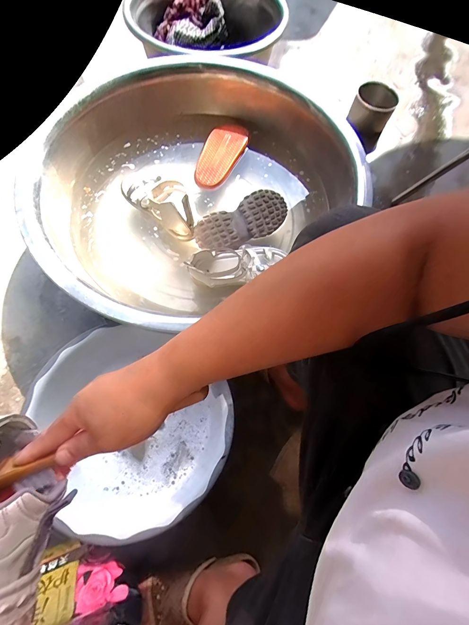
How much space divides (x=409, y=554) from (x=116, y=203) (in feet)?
2.63

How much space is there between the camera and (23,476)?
0.848 ft

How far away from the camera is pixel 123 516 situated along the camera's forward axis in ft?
1.74

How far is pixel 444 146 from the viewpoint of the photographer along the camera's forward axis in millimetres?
931

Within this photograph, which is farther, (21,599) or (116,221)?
(116,221)

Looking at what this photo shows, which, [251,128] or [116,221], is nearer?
[116,221]

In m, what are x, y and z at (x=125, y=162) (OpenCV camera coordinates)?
(-0.288, -0.396, 0.773)

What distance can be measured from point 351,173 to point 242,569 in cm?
82.4

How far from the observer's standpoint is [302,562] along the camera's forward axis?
0.27 meters

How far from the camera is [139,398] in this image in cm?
22.2

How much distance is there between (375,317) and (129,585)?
20.09 inches

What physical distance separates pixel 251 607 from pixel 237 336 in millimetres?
273

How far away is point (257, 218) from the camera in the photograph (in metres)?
0.69

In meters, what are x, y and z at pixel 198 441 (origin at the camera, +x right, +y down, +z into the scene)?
(-0.072, 0.261, 0.591)

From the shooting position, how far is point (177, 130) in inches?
32.19

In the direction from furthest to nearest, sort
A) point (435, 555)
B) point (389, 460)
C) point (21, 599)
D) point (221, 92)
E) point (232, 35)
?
point (232, 35)
point (221, 92)
point (21, 599)
point (389, 460)
point (435, 555)

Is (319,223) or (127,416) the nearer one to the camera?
(127,416)

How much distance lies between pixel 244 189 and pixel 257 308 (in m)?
0.67

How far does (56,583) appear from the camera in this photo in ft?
1.41

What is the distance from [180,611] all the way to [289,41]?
164.2 centimetres

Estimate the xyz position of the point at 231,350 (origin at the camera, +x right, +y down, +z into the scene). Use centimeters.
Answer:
(-0.2, 2.8, 21.6)

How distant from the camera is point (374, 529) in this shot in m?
0.17

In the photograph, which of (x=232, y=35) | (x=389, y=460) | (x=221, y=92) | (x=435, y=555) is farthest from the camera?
(x=232, y=35)
